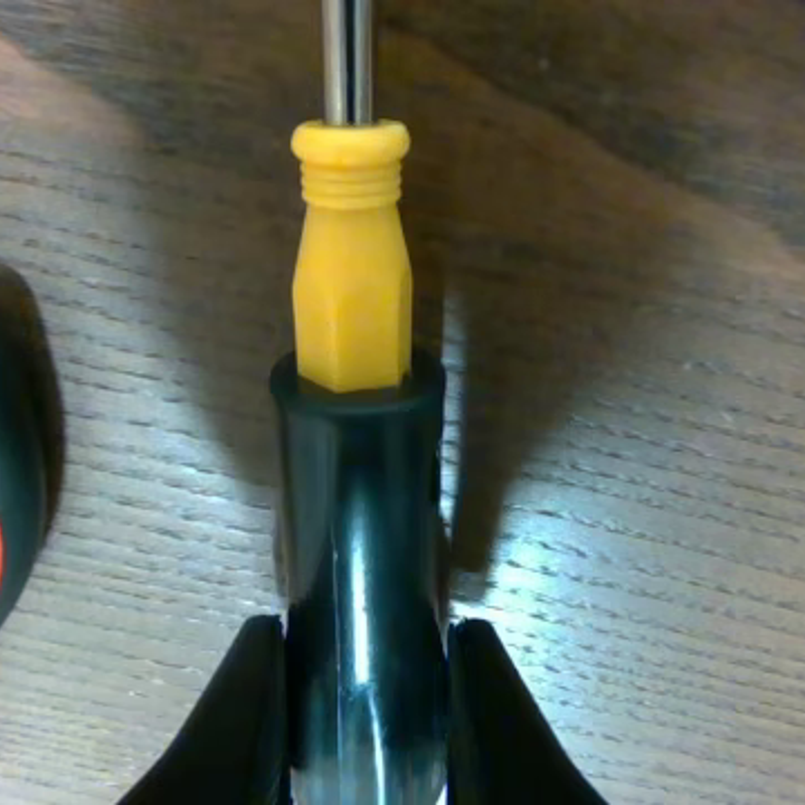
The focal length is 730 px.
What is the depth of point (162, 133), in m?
0.08
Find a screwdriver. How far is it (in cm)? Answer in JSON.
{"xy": [352, 247], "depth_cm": 6.4}
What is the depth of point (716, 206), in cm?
7.5
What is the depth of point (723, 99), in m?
0.07
